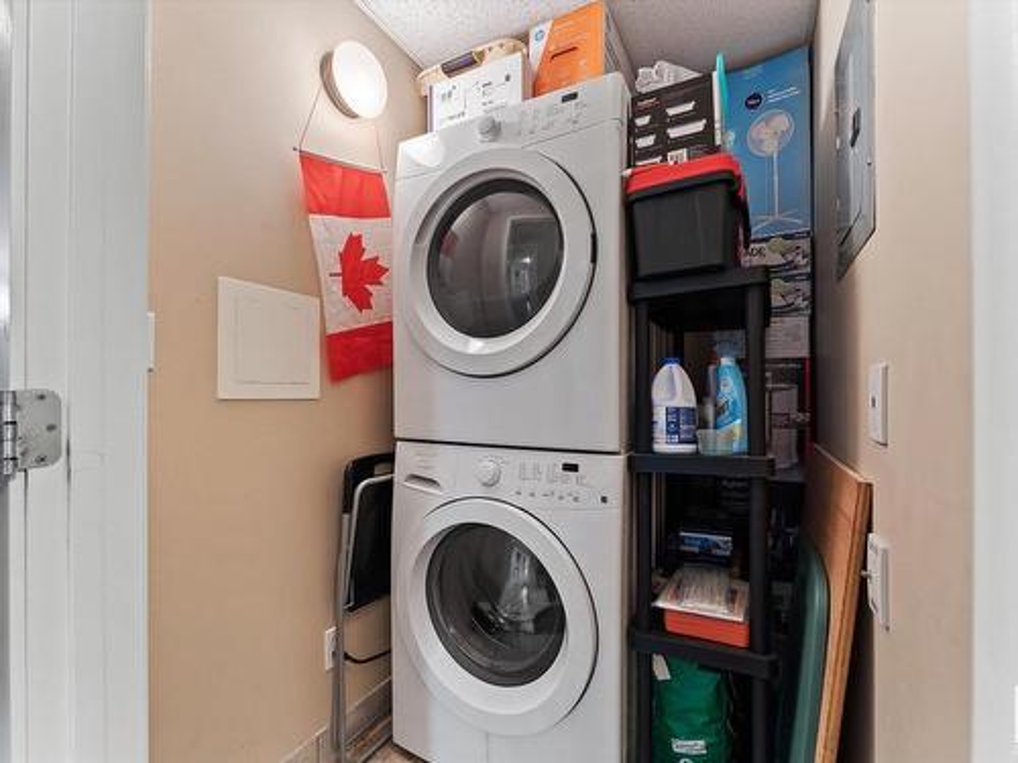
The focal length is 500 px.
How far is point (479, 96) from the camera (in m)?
1.50
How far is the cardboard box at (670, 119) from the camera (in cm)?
116.3
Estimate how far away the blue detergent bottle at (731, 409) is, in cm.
110.3
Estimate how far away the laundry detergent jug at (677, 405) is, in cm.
112.1
